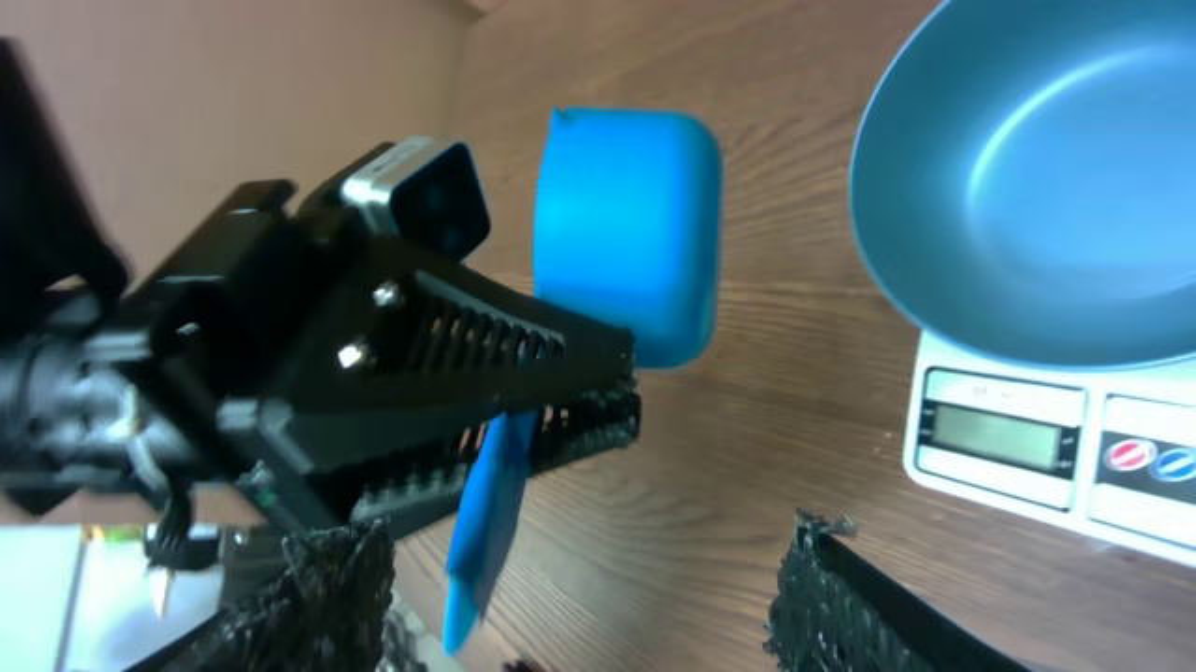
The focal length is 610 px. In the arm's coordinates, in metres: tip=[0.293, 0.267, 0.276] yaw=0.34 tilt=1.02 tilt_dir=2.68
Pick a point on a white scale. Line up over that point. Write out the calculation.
White scale: at (1053, 445)
Going straight down, the gripper lands at: (1052, 505)
Error right in the picture ≈ 0.005 m
Error up in the picture ≈ 0.026 m
Picture right, in the arm's axes = (cos(yaw), sin(yaw)) = (cos(0.34), sin(0.34)) = (0.943, 0.333)
Picture up, in the arm's axes = (-sin(yaw), cos(yaw)) = (-0.333, 0.943)
Move = error right × picture right + error up × picture up = 0.005 × (0.943, 0.333) + 0.026 × (-0.333, 0.943) = (-0.004, 0.026) m
New position = tip + move = (0.293, 0.267) + (-0.004, 0.026) = (0.289, 0.293) m
Length of the move = √((-0.004)² + 0.026²) = 0.026 m
Already lined up (within 0.02 m)? 0.026 ≥ 0.02, so no
